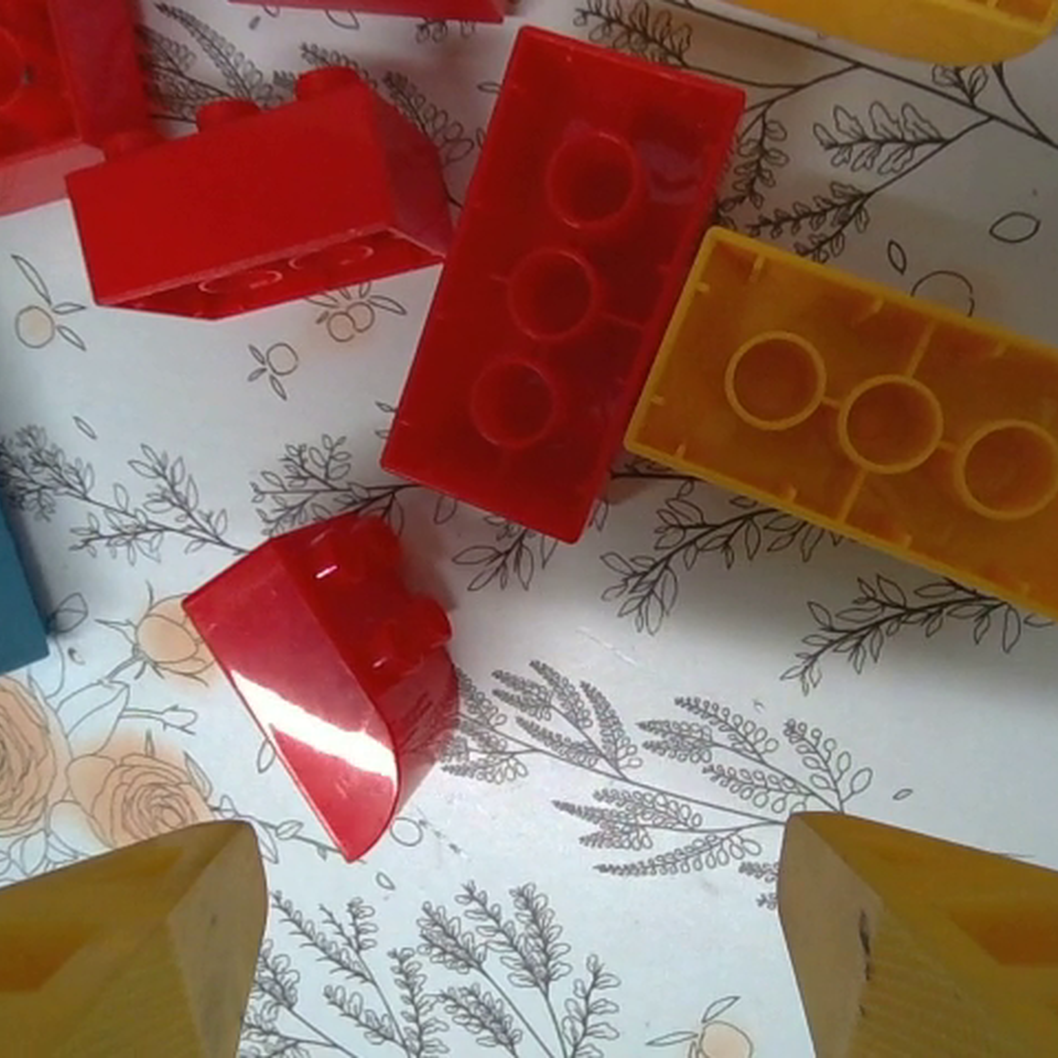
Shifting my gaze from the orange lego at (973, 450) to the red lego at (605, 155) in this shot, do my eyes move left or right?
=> Left
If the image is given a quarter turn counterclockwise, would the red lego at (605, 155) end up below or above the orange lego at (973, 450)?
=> Below
